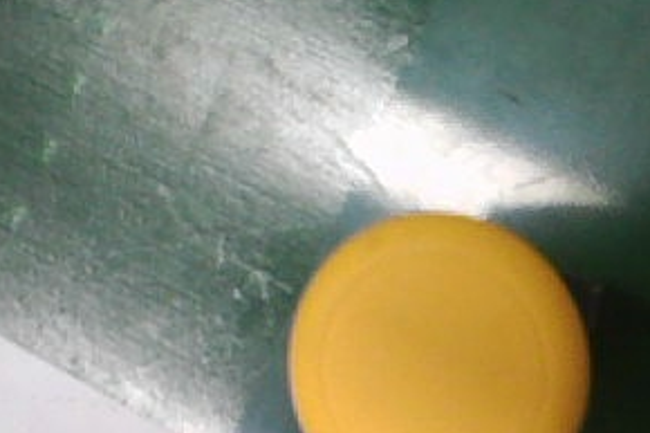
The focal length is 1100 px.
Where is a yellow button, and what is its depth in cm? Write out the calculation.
Pixel: (440, 357)
Edges: (290, 370), (588, 370)
Size in pixels = 588 - 290 = 298 px
Physical size ~ 3.7 cm
Depth = focal length * physical size / size in pixels = 1100 * 3.7 / 298 = 13.7 cm
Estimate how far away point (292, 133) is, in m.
0.218
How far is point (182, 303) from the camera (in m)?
0.222
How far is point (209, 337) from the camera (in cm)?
22.1
